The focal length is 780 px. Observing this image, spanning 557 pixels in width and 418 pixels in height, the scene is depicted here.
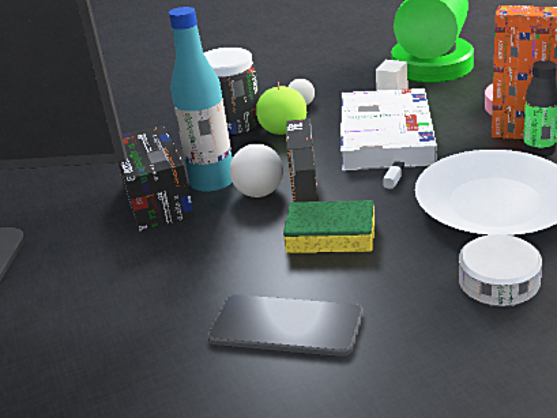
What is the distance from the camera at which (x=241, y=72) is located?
3.628ft

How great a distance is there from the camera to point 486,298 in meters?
0.762

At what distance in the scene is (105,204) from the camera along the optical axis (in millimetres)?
1025

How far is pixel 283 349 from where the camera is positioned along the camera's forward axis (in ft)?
2.466

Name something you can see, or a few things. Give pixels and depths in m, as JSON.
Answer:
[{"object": "phone", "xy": [288, 324], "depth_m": 0.774}, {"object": "sponge", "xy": [330, 226], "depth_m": 0.871}, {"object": "jar", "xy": [236, 87], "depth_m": 1.106}]

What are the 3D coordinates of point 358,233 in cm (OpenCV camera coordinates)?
(8.9, 2.7, 85.8)

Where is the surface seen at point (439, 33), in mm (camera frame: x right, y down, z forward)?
(253, -278, 1195)

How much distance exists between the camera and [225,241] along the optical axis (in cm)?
92.3

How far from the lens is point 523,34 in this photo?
967 mm

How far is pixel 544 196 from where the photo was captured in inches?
35.90

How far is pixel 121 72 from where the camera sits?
140.4cm
